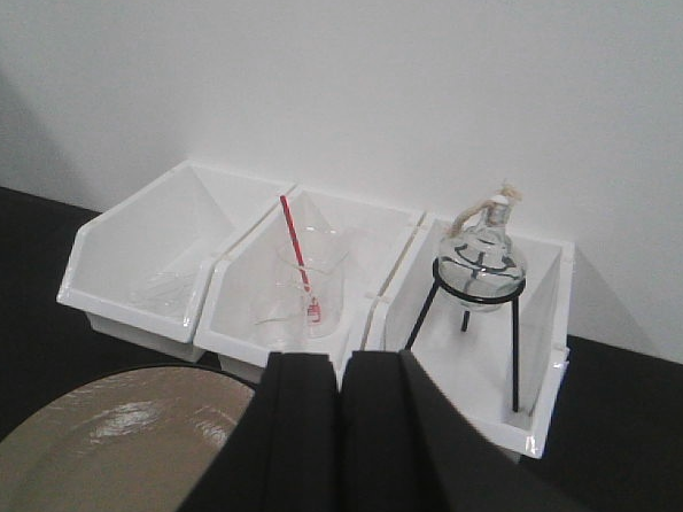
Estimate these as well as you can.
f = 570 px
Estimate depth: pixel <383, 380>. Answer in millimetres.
106 millimetres from the camera.

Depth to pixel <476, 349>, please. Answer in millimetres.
It's about 610 millimetres away.

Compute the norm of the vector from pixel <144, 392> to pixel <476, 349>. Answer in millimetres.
About 338 millimetres.

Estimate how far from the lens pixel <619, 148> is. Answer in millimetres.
The camera is 530 millimetres from pixel <619, 148>.

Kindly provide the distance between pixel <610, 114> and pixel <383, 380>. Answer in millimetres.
Roughly 498 millimetres.

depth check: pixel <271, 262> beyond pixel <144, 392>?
yes

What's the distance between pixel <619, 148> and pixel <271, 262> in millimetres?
Roughly 353 millimetres in a straight line.

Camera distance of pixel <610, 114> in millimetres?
That's 517 millimetres.

